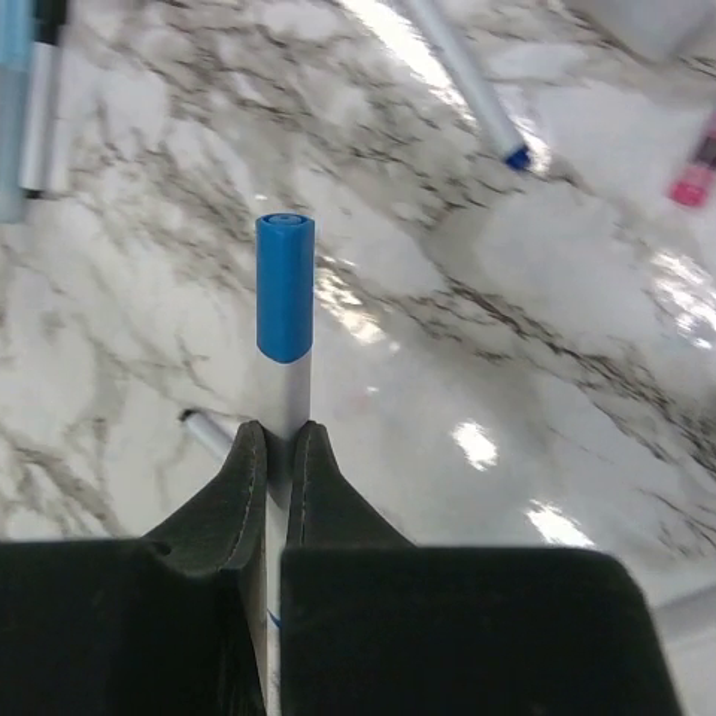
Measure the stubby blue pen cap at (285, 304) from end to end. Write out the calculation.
Physical span: about 3.2 cm
Endpoints: (285, 214), (285, 363)
Span in pixels = 363 - 214 = 149 px
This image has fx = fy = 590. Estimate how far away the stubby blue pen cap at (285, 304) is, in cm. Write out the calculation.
Distance from the camera = focal length * physical span / span in pixels = 590 * 3.2 / 149 = 12.7 cm
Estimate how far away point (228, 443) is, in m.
0.265
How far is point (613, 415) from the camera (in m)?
0.198
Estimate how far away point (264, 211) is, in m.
0.242
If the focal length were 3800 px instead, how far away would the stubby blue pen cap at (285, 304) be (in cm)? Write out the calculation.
Distance from the camera = focal length * physical span / span in pixels = 3800 * 3.2 / 149 = 81.6 cm
